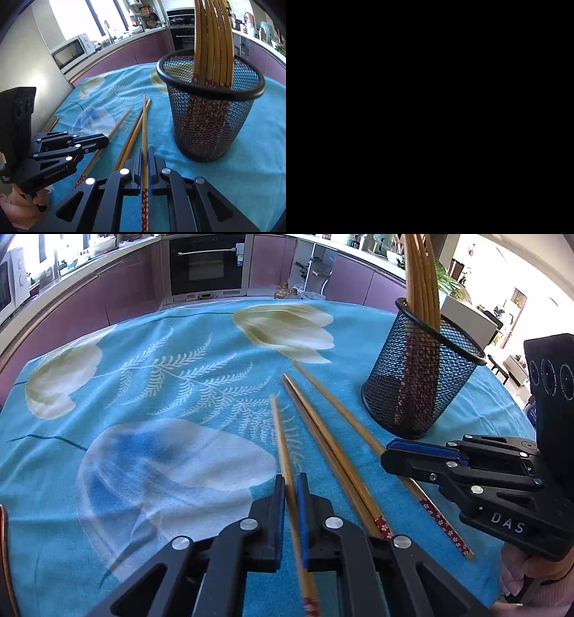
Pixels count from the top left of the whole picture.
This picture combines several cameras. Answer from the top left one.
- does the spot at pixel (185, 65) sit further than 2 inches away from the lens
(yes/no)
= yes
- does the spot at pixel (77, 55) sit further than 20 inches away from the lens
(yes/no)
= yes
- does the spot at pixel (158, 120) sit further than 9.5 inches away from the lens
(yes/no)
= no
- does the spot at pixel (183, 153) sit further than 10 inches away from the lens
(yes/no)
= no
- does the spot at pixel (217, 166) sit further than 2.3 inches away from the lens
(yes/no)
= yes
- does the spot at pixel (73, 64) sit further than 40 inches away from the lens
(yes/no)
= no
